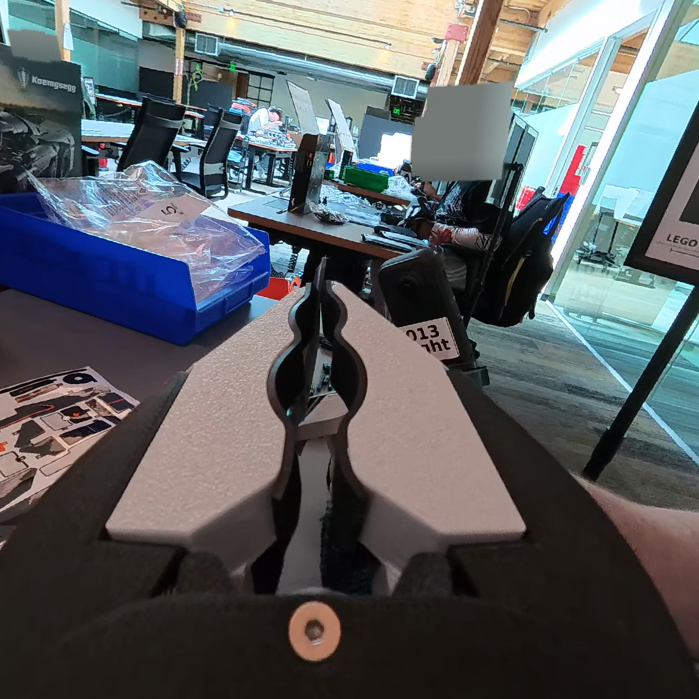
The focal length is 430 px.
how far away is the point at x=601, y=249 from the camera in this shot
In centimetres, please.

387.4 cm.

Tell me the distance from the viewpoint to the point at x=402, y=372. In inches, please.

Close to 3.8 in.

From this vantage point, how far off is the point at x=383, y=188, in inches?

The camera is 107.7 in from the point at x=383, y=188.

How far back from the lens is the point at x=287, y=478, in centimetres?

Roughly 7.2 cm.

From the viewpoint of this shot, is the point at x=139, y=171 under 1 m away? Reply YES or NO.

YES

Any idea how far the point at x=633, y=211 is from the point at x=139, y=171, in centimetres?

The distance is about 379.4 cm.

